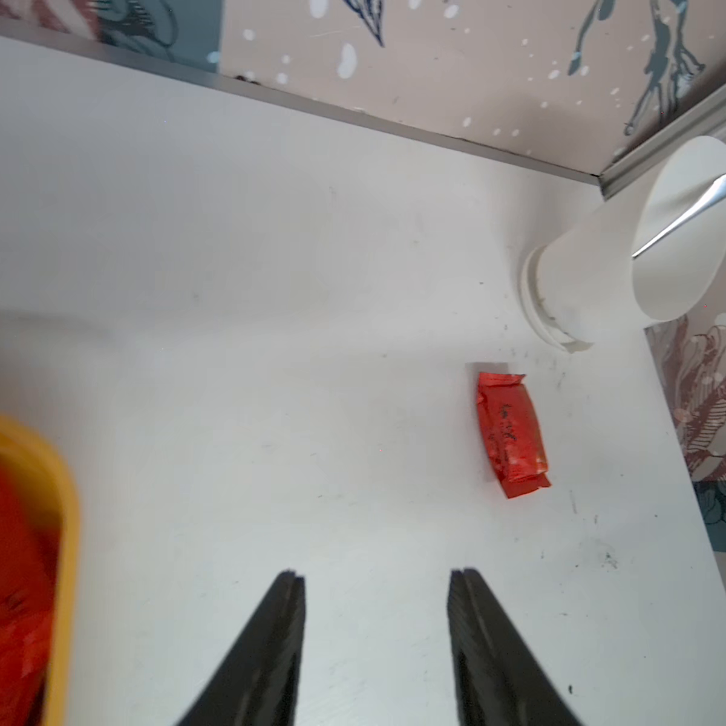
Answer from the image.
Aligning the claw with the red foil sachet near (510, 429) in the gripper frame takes 11.3 centimetres to the right and 12.7 centimetres down.
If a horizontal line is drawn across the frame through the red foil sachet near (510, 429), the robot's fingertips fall below it.
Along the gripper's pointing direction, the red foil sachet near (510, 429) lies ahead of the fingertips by 22.8 centimetres.
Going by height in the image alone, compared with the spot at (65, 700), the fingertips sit higher.
